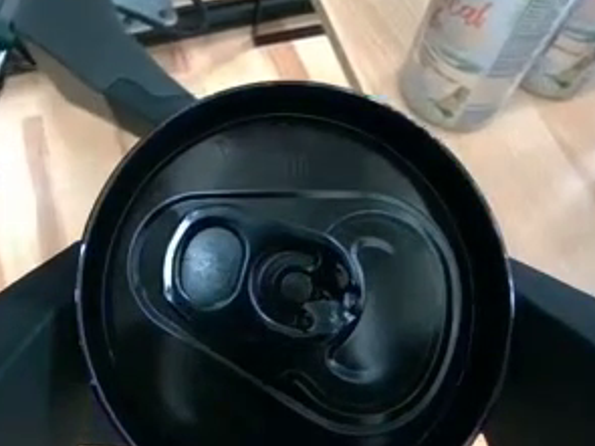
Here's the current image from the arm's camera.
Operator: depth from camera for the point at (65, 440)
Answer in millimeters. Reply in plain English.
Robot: The distance between the lens and the point at (65, 440) is 85 millimeters.
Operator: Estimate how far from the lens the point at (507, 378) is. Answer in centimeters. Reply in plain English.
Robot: The point at (507, 378) has a depth from the camera of 9.0 centimeters.
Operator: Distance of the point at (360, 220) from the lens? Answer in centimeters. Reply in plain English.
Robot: From where the picture was taken, the point at (360, 220) is about 9.3 centimeters away.
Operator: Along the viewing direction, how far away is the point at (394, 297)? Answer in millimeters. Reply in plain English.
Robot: The camera sees the point at (394, 297) at a depth of 92 millimeters.
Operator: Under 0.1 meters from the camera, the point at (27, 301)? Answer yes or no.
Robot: Yes.
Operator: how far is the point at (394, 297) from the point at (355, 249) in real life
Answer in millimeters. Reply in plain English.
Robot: The estimated distance from the point at (394, 297) to the point at (355, 249) is 8 millimeters.
